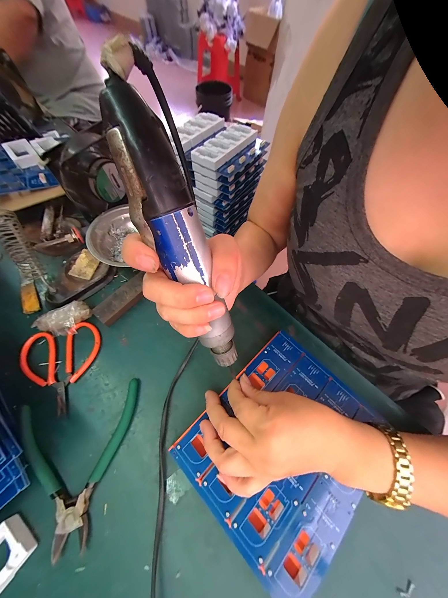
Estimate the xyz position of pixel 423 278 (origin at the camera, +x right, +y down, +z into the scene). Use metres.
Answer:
(0.146, -0.015, 0.148)

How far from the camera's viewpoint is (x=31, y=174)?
367 millimetres

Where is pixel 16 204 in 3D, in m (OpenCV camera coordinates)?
(-0.349, -0.159, 0.339)

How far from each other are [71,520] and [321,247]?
34.5 centimetres

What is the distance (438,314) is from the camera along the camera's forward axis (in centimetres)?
14.6

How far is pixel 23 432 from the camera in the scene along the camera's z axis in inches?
8.67

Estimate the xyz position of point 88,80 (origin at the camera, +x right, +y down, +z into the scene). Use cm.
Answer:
(-53.8, -87.0, 80.2)

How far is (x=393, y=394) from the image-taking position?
32.2 cm

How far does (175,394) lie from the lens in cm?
25.0

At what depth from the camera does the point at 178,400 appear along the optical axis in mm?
247

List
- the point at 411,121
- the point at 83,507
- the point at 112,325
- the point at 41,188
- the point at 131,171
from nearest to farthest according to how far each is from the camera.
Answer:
the point at 131,171
the point at 411,121
the point at 83,507
the point at 112,325
the point at 41,188

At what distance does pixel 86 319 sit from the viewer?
0.283 meters

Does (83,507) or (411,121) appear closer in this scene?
(411,121)

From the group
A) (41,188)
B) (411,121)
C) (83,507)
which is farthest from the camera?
(41,188)

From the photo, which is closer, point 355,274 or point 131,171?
point 131,171

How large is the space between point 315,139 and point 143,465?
1.198 feet

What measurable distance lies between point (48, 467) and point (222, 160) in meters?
0.513

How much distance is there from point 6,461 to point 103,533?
0.113m

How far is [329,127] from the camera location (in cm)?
17.0

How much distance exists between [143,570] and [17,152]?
640 millimetres

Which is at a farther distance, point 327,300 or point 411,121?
point 327,300

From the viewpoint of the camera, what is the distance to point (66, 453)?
220 mm

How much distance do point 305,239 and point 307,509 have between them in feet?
0.854
